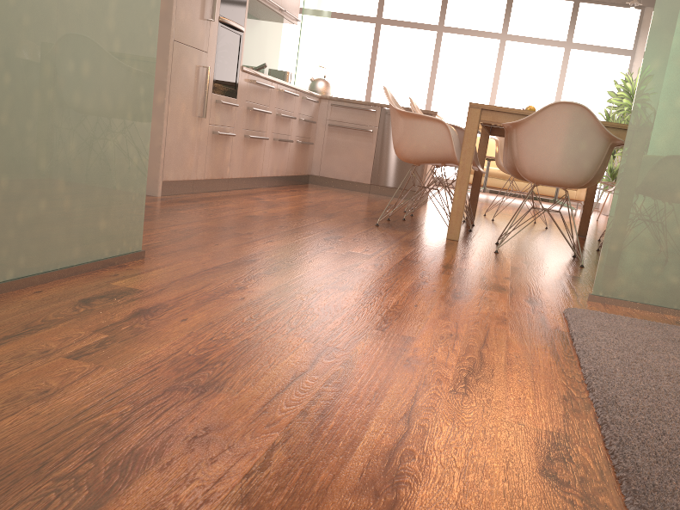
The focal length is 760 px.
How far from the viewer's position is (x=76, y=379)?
1.38 m

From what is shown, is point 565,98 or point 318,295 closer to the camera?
point 318,295

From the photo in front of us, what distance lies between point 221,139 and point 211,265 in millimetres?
2948

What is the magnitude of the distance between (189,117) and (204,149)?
34 centimetres

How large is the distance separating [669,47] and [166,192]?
3002mm

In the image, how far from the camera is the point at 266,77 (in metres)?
6.19

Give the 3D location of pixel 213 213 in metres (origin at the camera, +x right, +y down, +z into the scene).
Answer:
(-0.69, -0.22, 4.21)

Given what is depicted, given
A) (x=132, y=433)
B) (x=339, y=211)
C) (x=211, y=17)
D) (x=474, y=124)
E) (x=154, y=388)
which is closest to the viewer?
(x=132, y=433)

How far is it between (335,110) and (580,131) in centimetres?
410

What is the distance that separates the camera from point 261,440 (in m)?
1.22

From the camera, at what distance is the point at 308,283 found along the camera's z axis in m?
2.61

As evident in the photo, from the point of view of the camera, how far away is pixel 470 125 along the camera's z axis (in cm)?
452

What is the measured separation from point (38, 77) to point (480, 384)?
1.31m

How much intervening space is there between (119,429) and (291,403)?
338 millimetres

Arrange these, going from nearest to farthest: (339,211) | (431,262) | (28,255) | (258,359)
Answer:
(258,359) < (28,255) < (431,262) < (339,211)

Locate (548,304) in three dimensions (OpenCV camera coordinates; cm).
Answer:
(80, 19, 287)

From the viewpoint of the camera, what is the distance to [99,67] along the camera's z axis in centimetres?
222

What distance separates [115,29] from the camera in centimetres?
228

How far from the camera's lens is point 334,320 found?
6.96 ft

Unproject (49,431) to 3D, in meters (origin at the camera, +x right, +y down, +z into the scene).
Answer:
(-0.44, 0.27, 1.15)

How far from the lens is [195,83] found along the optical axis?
493 centimetres

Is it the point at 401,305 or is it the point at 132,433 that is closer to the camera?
the point at 132,433

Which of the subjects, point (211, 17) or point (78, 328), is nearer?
point (78, 328)
